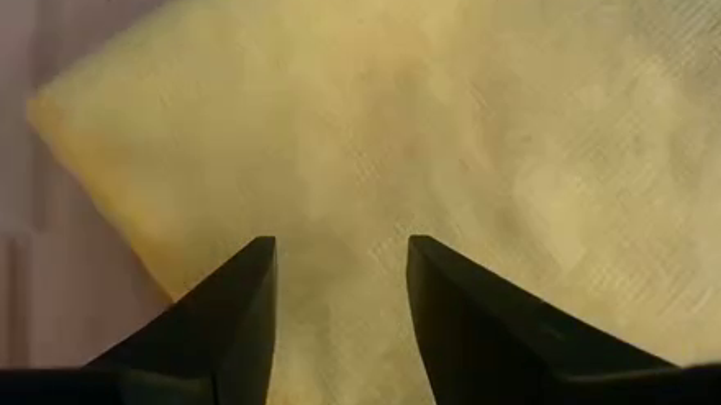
**L/R offset to the yellow towel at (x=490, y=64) from the tips in inches?**
Right: 1.6 inches

**What is the projected distance from the fingertips to the yellow towel along the approach direction in inches?**
1.6 inches

**Compute the up-down displacement of the yellow towel from the gripper's pointing axis in the gripper's own frame. Measure in inches.**
Up: 1.3 inches

